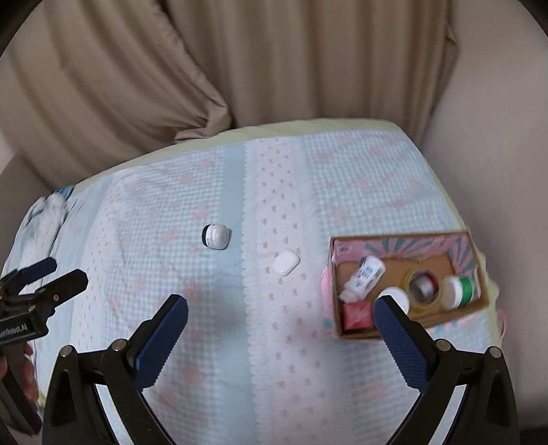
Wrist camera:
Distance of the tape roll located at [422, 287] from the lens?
13.0 inches
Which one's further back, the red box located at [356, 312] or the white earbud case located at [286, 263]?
the white earbud case
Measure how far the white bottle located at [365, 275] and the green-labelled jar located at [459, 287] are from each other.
7.8 inches
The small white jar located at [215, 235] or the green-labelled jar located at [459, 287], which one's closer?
the green-labelled jar
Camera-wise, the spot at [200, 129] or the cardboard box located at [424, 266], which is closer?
the cardboard box located at [424, 266]
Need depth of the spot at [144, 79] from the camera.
22.2 inches
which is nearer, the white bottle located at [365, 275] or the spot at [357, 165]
the white bottle located at [365, 275]
